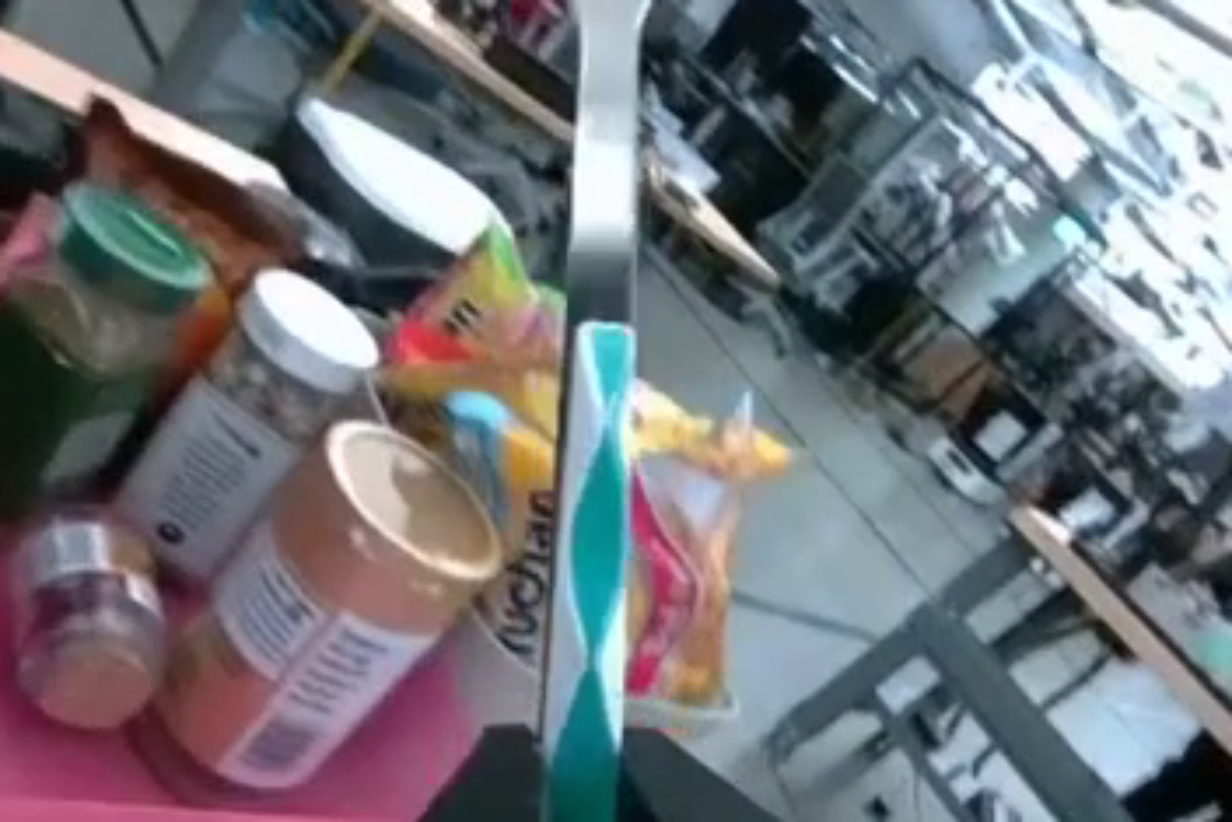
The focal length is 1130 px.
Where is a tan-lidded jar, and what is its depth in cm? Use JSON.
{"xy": [351, 578], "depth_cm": 29.2}
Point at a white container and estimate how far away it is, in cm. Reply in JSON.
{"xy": [264, 400], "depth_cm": 35.7}
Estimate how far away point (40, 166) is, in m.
0.332
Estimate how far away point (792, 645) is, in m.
3.141
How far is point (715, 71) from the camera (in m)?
4.791
